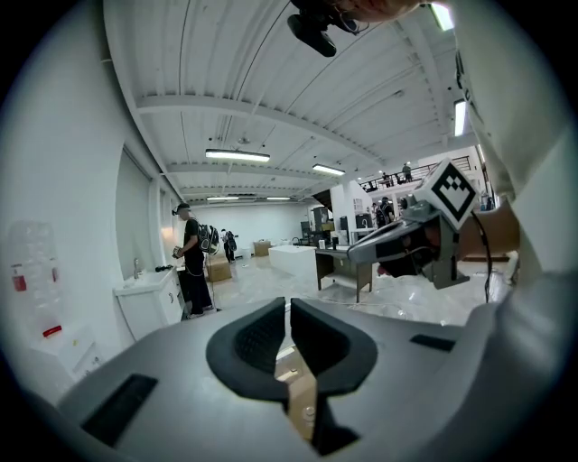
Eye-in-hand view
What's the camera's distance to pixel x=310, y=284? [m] 2.77
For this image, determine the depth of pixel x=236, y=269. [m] 4.57
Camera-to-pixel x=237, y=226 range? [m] 5.32
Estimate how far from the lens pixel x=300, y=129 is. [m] 2.00
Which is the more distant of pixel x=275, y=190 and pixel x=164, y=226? pixel x=275, y=190
